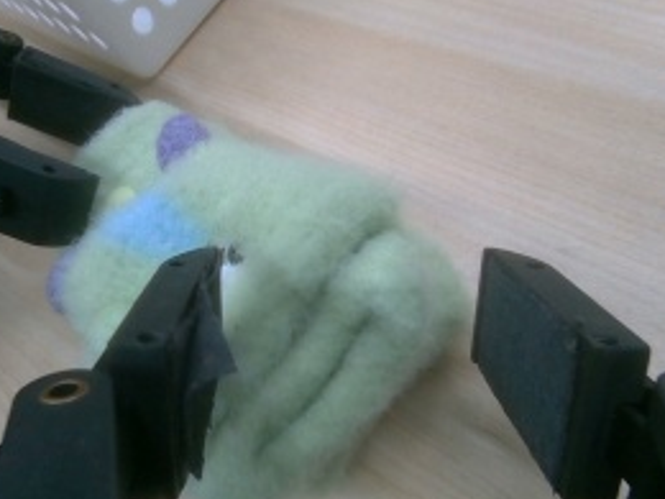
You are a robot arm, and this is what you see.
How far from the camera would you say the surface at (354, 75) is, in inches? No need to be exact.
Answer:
7
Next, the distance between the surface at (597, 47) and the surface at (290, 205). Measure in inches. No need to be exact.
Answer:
4
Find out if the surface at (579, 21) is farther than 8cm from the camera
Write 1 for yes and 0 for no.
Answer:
1
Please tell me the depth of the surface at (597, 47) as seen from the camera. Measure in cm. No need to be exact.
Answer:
16
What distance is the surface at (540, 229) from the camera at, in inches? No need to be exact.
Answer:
6
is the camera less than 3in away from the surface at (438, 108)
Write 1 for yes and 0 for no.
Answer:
0
